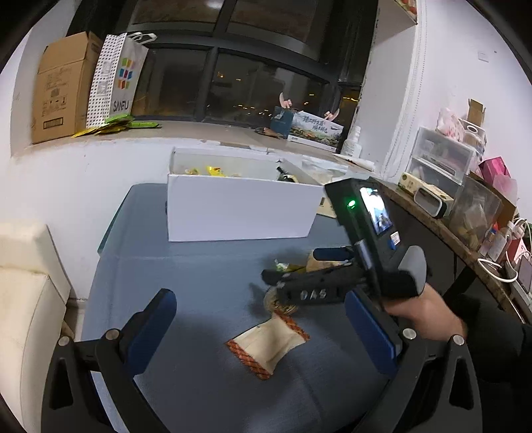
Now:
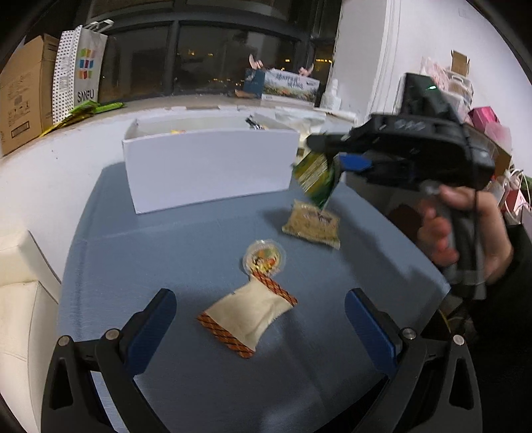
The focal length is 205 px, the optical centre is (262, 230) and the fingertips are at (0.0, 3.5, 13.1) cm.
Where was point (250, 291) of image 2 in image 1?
[272, 326]
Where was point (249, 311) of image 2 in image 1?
[270, 342]
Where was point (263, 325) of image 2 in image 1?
[280, 354]
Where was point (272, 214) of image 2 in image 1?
[291, 259]
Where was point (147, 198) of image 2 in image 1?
[182, 229]
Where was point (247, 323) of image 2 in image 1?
[268, 352]
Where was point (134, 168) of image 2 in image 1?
[175, 201]
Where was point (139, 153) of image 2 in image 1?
[182, 189]
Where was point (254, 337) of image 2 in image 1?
[273, 363]
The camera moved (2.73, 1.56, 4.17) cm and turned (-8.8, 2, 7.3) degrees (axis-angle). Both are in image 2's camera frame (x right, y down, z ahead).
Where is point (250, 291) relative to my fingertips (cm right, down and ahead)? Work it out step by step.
In image 1: (272, 326)
Lens distortion: too large to triangulate
Depth by eye ≈ 19.0 cm
Right of the camera ≈ -1.1 cm
Down from the camera ≈ 5.9 cm
From the fingertips = (right, down, depth) - fingertips = (-1.1, 5.9, 19.0) - (0.0, 3.5, 13.1) = (-1.1, 2.4, 5.9) cm
Is that point where the fingertips would close? no
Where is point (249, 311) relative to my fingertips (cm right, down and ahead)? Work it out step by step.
In image 1: (270, 342)
Lens distortion: too large to triangulate
Depth by eye ≈ 17.7 cm
Right of the camera ≈ -1.2 cm
Down from the camera ≈ 7.4 cm
From the fingertips = (right, down, depth) - fingertips = (-1.2, 7.4, 17.7) - (0.0, 3.5, 13.1) = (-1.2, 3.9, 4.6) cm
Is that point where the fingertips would close? no
